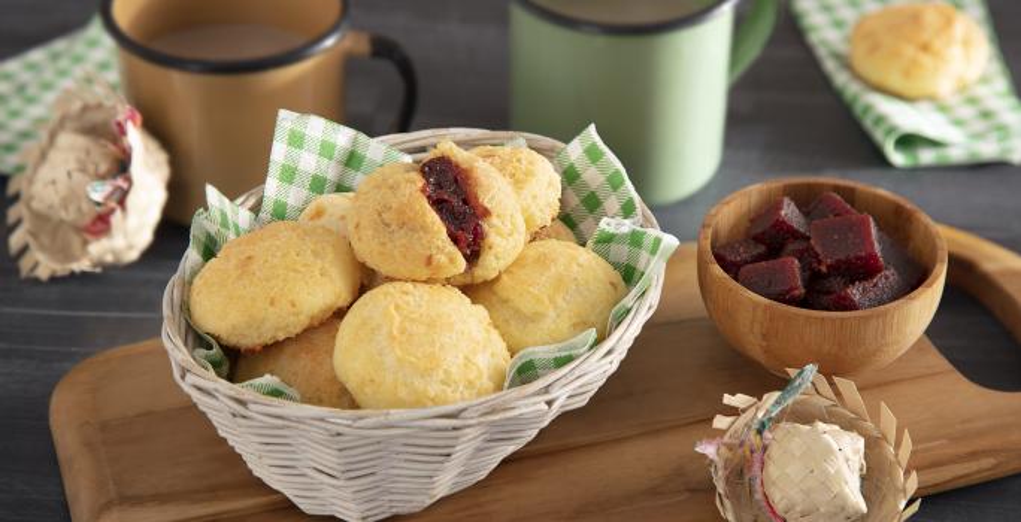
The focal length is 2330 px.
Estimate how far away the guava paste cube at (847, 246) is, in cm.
76.6
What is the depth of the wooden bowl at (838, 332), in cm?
76.3
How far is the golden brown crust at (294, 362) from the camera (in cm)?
72.9
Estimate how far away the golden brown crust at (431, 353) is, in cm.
70.7
